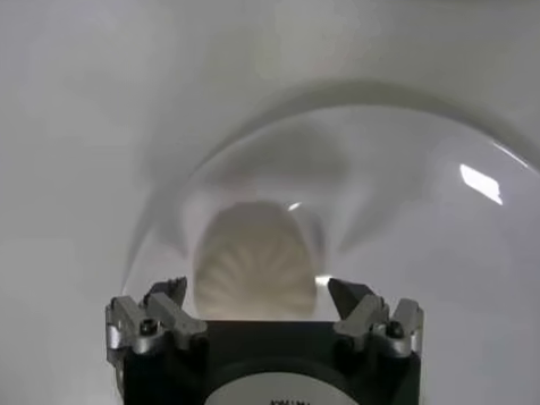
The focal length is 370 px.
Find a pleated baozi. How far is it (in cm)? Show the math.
Position in the image: (254, 263)
Edges: (195, 260), (313, 260)
Apparent size = 313 - 195 = 118 px
Physical size ≈ 7.4 cm
Depth = focal length * physical size / apparent size = 370 * 7.4 / 118 = 23.2 cm
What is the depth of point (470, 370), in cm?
25.0
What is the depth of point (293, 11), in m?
0.256
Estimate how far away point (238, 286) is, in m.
0.210
